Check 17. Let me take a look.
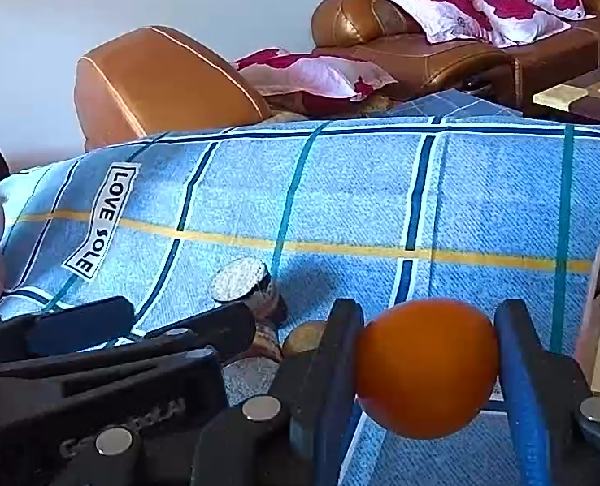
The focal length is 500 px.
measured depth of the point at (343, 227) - 11.0 inches
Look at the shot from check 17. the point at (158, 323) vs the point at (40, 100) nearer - the point at (158, 323)
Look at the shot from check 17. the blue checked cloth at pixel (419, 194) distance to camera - 10.4 inches
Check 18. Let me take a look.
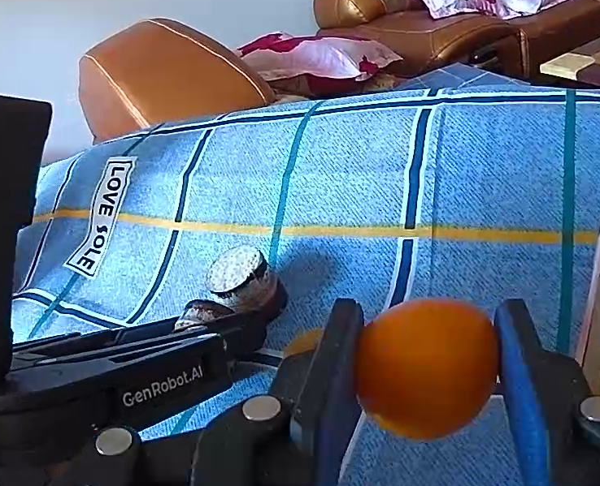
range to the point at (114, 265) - 13.1 inches
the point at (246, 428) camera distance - 3.3 inches
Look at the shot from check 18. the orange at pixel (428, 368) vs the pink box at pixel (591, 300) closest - the orange
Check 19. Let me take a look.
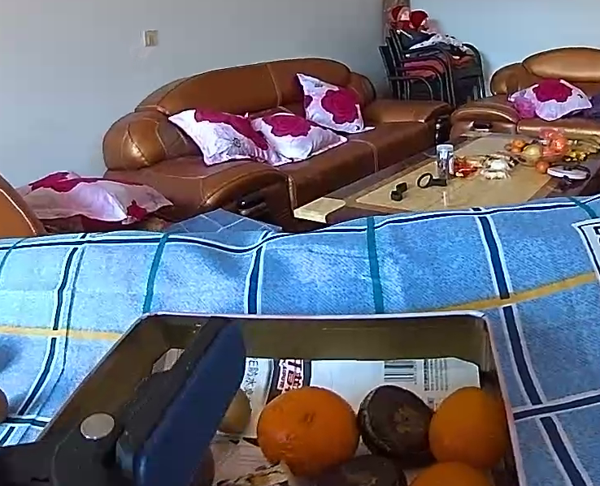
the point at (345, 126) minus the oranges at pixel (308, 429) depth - 108.2 inches
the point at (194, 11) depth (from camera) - 108.5 inches
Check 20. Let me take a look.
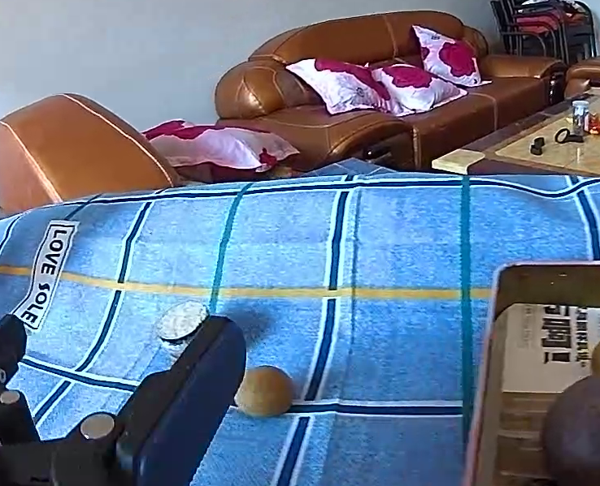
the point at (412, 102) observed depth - 91.0 inches
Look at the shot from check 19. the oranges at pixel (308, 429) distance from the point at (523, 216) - 8.4 inches
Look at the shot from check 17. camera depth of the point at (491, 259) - 9.3 inches
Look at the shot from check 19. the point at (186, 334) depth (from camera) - 11.8 inches
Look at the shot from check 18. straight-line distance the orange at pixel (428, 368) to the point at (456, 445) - 3.1 inches
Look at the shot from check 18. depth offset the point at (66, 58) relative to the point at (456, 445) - 69.4 inches
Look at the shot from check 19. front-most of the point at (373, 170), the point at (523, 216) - the point at (523, 216)
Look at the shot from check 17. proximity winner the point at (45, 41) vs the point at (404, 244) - the point at (404, 244)
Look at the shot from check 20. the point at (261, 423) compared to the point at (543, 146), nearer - the point at (261, 423)
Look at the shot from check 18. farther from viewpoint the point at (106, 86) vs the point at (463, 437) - the point at (106, 86)
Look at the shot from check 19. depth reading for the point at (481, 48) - 149.4 inches
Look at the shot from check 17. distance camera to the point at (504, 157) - 9.8 inches
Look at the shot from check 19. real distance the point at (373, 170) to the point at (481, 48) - 78.5 inches
